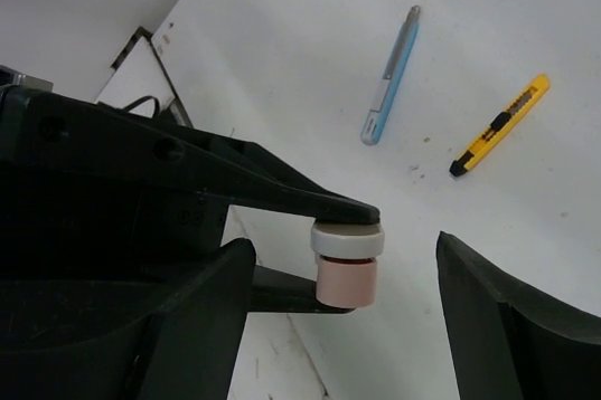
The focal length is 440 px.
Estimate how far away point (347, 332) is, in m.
0.379
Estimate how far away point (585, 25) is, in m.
0.332
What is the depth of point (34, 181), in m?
0.140
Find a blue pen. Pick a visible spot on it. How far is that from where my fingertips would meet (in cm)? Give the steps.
Where the fingertips would meet: at (344, 245), depth: about 14.9 cm
Blue pen: at (393, 92), depth: about 41.4 cm
Forward = object depth - fingertip depth = 41.4 - 14.9 = 26.5 cm
Right of the fingertips: about 3.6 cm
Down from the fingertips: about -10.9 cm
Distance = sqrt(forward^2 + right^2 + down^2) = sqrt(26.5^2 + 3.6^2 + (-10.9)^2) = 28.9 cm
